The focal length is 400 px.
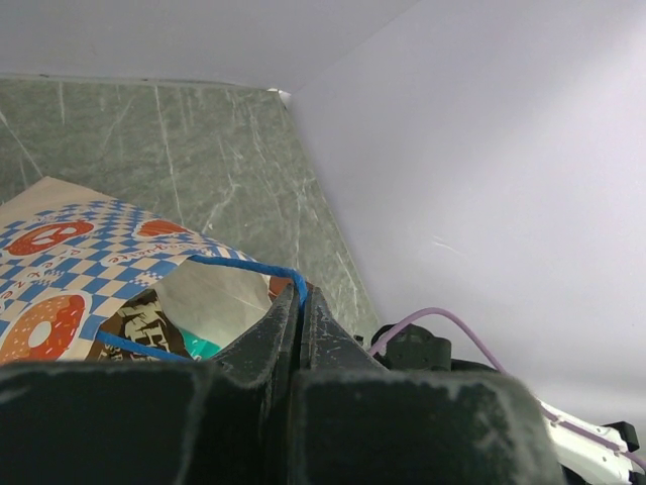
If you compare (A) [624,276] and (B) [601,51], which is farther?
(A) [624,276]

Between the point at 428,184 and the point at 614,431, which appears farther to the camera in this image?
the point at 428,184

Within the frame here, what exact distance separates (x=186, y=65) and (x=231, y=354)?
27.31 inches

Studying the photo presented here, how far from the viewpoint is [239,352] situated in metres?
0.09

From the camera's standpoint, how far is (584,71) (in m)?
0.64

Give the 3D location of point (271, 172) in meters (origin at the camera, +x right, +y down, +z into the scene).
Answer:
(-0.104, -0.149, 0.810)

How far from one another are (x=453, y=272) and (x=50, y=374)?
0.88 metres

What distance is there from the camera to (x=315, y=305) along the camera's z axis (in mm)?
117

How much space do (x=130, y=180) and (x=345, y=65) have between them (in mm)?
527

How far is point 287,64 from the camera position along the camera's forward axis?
2.625 feet

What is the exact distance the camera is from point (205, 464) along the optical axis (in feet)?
0.13

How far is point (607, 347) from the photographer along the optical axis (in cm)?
74.3

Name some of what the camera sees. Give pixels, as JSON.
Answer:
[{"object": "chequered bag", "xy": [82, 254]}]

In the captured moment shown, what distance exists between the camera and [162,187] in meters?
0.60

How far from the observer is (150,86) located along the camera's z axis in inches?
25.39

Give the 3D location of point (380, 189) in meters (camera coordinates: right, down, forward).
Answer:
(0.131, -0.126, 0.895)

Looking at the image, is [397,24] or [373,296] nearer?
[397,24]

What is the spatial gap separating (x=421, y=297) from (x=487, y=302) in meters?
0.14
